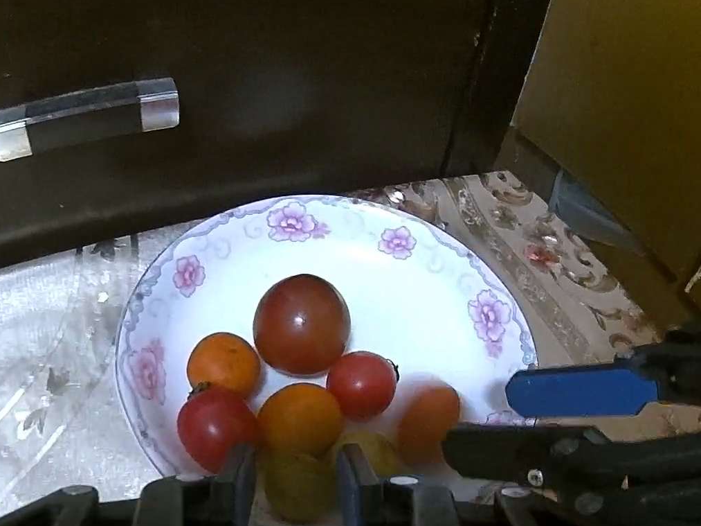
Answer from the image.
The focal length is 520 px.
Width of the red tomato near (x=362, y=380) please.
2.8 cm.
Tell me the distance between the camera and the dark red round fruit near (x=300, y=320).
20.6 cm.
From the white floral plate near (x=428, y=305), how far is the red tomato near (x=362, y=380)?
7.2 cm.
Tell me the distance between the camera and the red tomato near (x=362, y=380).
20.5 cm.
